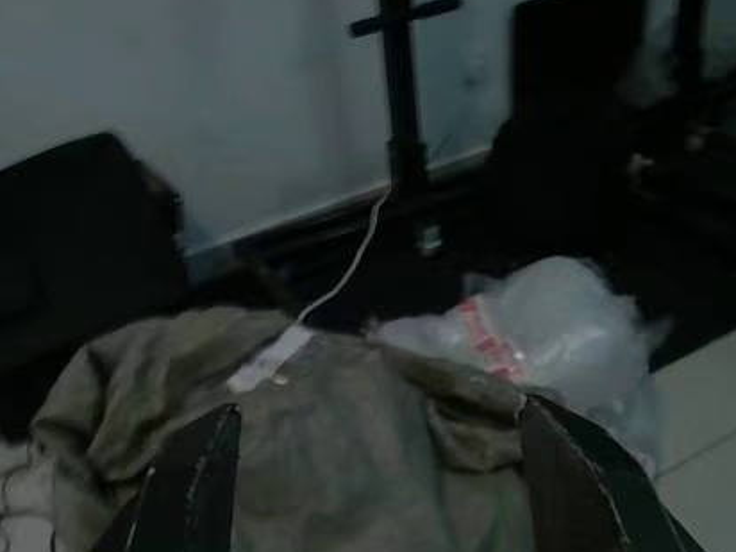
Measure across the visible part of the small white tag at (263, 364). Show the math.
True span ~ 10.3 cm
Opposite edges: (232, 392), (306, 329)
Span in pixels = sqrt((306 - 232)**2 + (392 - 329)**2) = 97 px
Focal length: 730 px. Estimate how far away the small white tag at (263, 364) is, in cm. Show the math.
Distance from the camera = focal length * true span / span in pixels = 730 * 10.3 / 97 = 77.5 cm
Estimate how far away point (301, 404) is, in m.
0.723
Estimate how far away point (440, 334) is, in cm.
114.3
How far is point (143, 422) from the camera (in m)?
0.731
